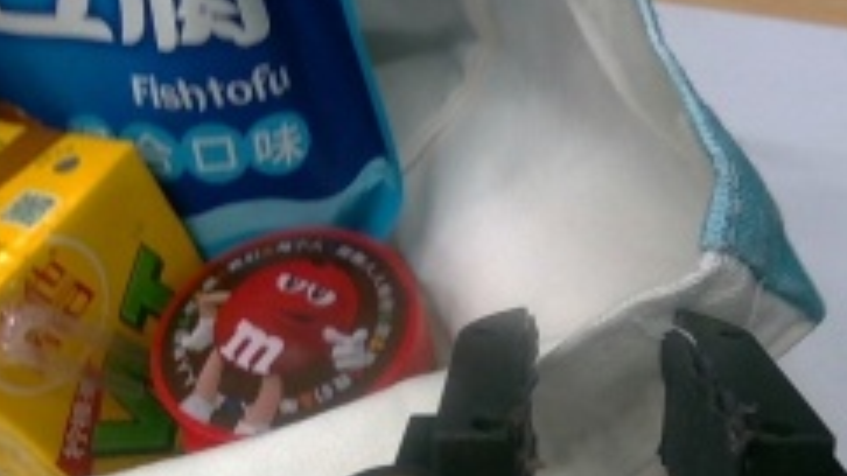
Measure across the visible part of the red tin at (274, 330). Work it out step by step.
Real size ≈ 6.3 cm
Edges: (156, 375), (412, 279)
Size in the image = sqrt((412 - 156)^2 + (375 - 279)^2) = 273 px
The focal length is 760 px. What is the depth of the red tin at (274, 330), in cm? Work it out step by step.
Distance from the camera = focal length * real size / size in the image = 760 * 6.3 / 273 = 17.5 cm
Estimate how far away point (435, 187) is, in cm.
20.9
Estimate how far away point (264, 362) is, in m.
0.17
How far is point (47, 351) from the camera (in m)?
0.16
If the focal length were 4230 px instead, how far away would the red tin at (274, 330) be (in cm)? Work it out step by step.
Distance from the camera = focal length * real size / size in the image = 4230 * 6.3 / 273 = 97.6 cm
